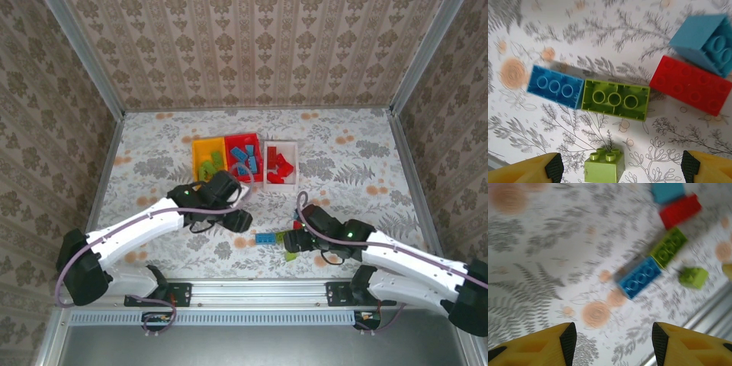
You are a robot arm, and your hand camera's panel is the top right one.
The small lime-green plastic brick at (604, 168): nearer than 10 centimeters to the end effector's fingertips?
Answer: Yes.
